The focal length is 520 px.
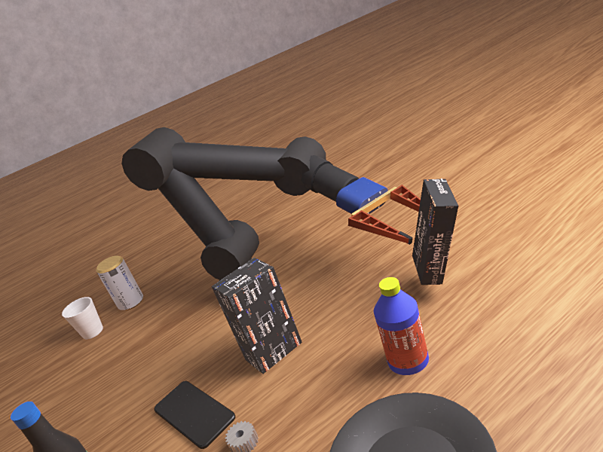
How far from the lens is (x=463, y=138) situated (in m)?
1.536

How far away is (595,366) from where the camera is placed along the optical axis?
2.470 ft

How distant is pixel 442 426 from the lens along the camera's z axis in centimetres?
73.2

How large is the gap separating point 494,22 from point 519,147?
1.468 meters

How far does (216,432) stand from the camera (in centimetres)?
83.7

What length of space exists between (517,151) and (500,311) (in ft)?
2.072

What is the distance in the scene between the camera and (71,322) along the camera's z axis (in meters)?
1.158

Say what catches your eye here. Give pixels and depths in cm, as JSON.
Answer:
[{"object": "box", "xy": [258, 314], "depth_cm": 89.2}, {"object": "bottle", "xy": [400, 329], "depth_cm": 78.9}, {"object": "cup", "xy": [84, 319], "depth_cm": 115.9}, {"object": "gear", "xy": [242, 437], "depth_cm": 79.7}]

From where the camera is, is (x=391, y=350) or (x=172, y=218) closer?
(x=391, y=350)

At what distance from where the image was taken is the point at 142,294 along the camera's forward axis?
1269 mm

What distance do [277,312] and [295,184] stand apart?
0.303 meters

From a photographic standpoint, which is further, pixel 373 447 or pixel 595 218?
pixel 595 218

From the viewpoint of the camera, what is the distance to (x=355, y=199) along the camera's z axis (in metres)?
0.987

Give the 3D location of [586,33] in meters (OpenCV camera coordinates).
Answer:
(1.119, -0.755, 2.029)

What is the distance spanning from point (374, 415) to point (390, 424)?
0.090ft

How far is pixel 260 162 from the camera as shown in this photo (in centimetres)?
107.0

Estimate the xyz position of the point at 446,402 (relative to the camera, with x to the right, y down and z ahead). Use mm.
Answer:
(210, 256, 750)

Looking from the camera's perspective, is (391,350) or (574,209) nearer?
(391,350)
